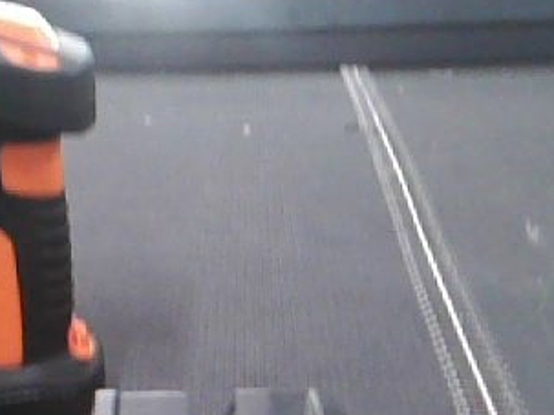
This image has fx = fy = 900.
point <359, 373> camera depth - 0.413 m.
camera range to point <472, 53> - 0.950 m.
point <238, 183> rearward offset from point <225, 406> - 0.252 m.
distance between point <225, 406> and point <359, 397> - 0.058 m.
point <514, 145> observed depth - 0.710 m.
dist point <330, 370> to point <472, 53> - 0.608 m.
